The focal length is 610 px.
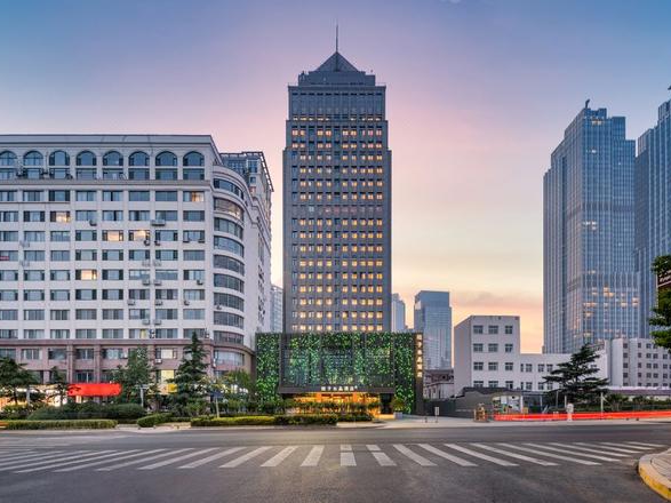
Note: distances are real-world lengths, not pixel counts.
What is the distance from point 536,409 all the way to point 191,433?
51243 mm

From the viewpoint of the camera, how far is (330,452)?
23.6m

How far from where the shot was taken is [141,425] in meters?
50.0

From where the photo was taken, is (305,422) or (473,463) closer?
(473,463)

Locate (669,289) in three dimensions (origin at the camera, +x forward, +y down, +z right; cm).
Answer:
(1958, 124, 1075)

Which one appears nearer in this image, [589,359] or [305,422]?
[305,422]

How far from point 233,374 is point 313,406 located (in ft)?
43.8

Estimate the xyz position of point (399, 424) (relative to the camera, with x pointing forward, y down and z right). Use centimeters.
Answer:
(5407, 1539, 568)

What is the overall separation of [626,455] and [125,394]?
187ft

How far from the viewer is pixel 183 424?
2089 inches

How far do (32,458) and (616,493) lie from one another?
21009 mm

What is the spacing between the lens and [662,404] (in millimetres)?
75497

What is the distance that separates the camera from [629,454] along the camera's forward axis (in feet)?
72.4

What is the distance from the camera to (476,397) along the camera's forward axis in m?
78.9

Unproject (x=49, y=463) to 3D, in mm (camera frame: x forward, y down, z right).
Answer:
(21671, 7530, -10146)

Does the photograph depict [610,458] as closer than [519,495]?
No

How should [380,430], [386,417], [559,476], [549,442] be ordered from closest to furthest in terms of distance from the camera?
[559,476], [549,442], [380,430], [386,417]

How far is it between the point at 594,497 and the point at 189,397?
52.4 m

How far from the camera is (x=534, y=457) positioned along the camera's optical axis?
68.0 feet

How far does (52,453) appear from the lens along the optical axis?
1044 inches

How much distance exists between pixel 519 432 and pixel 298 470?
887 inches

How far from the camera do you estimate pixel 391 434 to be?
36452 mm

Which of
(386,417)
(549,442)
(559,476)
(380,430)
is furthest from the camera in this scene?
(386,417)
